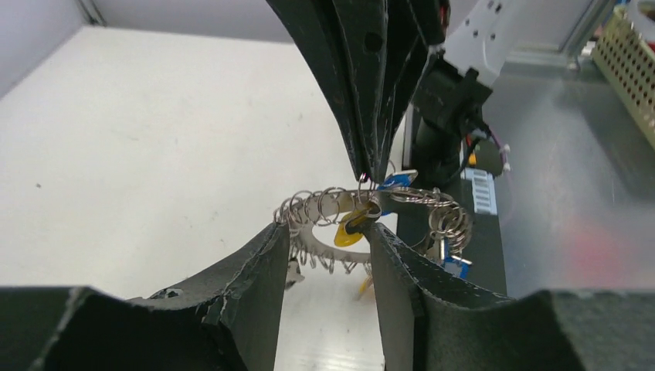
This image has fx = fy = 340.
Based on this photo, what's the distance between point [442, 295] and point [317, 294] (cm)? Roughly is fine.
Approx. 33 centimetres
How far does the camera sit from point [279, 355] (cm)? Roughly is fine.
Approx. 34 centimetres
what is distance of point [15, 268] to the camera
Give it in cm. Roughly is fine.
Approx. 40 centimetres
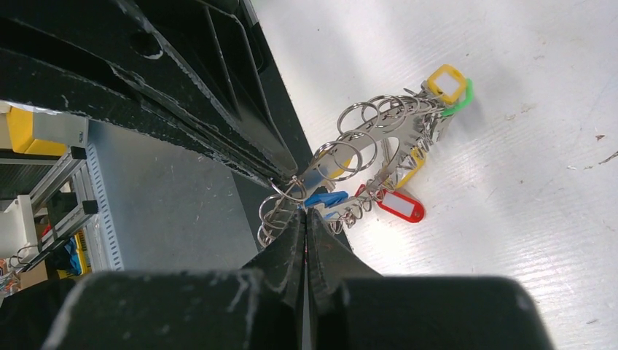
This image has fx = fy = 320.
Based on this photo, what's the distance between point [536, 137] and point [285, 157] (cm)? Roughly is fine.
Approx. 23 centimetres
How far does the camera sit from point [297, 107] (cm)? Roughly is fine.
Approx. 38 centimetres
what is distance of point [536, 137] to the camera
Give it in cm. Roughly is fine.
Approx. 26 centimetres
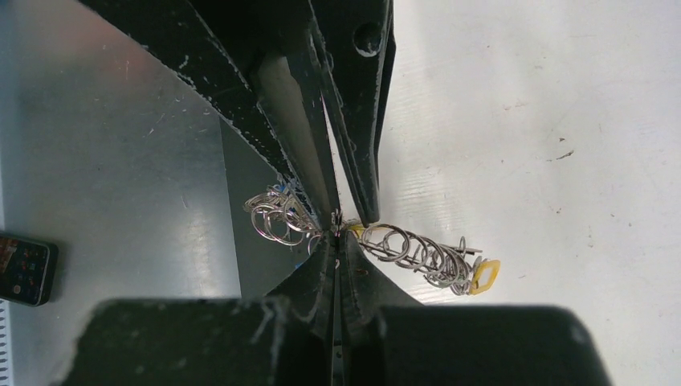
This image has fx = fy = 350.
Based on this photo, what's the distance between point [148, 211] and point [556, 82] (cm)? Roughly is fine.
Approx. 48 centimetres
How far does the camera sit from point [171, 55] (cm)? Roughly is fine.
Approx. 9 centimetres
what is distance of point [491, 24] to the camera
Give it in cm. Roughly is fine.
Approx. 36 centimetres
